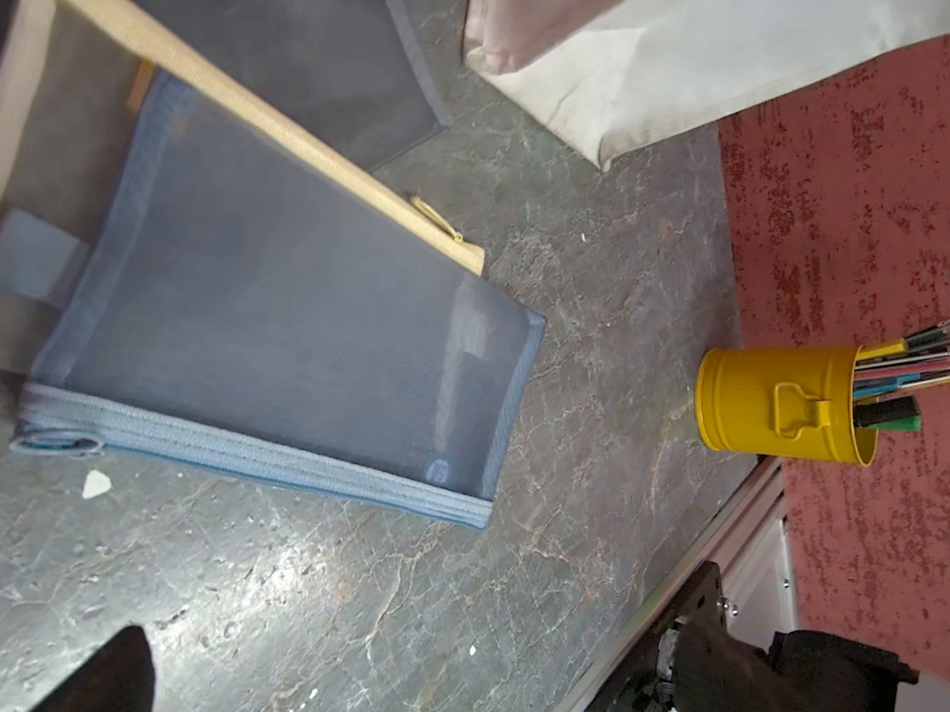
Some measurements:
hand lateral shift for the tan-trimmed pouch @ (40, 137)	Left 11.8 cm
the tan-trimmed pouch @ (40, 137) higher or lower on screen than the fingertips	Higher
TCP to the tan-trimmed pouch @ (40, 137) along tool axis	11.7 cm
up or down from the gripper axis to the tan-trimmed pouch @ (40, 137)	Up
